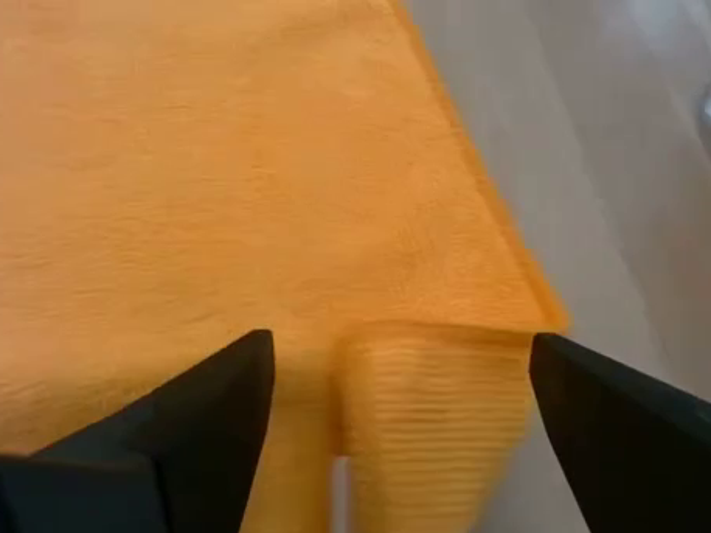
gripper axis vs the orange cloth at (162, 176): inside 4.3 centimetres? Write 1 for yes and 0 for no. 0
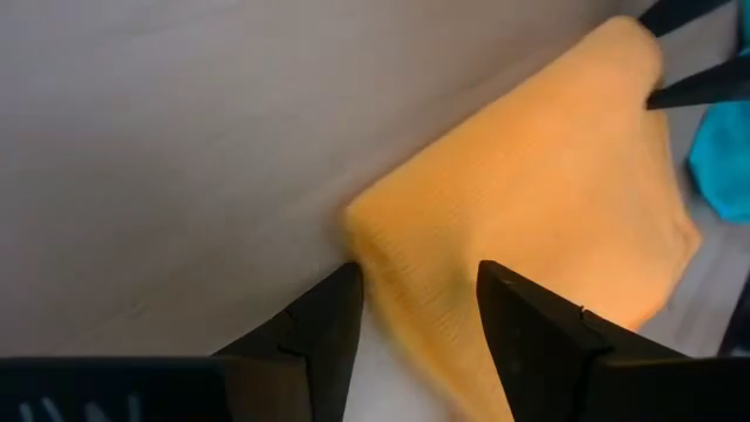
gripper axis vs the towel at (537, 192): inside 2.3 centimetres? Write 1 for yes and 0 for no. 0
